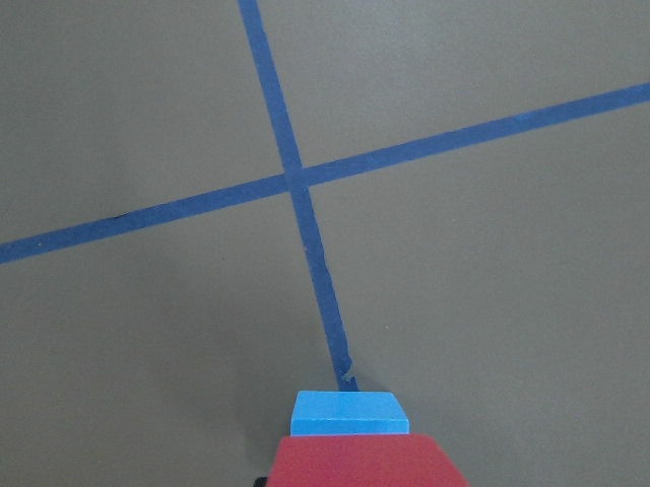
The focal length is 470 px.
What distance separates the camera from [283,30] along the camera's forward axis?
255 mm

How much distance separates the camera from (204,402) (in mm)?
241

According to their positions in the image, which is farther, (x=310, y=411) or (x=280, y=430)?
(x=280, y=430)

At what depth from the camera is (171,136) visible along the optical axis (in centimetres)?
25.1

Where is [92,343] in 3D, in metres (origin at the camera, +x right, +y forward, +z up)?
(-0.120, 0.243, -0.051)

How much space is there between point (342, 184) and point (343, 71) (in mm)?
61

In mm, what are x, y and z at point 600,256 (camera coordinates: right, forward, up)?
(145, 247, -6)

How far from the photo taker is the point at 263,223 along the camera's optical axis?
0.812 ft

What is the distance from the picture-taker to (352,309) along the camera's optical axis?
0.245 metres

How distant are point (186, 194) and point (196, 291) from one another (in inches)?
2.03

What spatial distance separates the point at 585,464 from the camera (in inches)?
9.42

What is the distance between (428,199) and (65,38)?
21.4 cm

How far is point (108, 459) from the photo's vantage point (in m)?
0.238

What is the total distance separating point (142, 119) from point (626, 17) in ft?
0.882

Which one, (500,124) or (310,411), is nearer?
(310,411)

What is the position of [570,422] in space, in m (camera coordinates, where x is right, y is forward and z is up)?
(0.126, 0.241, -0.091)

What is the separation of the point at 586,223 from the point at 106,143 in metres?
0.258

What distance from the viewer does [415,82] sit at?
25.3 centimetres

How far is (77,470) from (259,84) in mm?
220

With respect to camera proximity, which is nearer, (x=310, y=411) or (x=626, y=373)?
(x=310, y=411)

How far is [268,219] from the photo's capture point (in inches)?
9.76
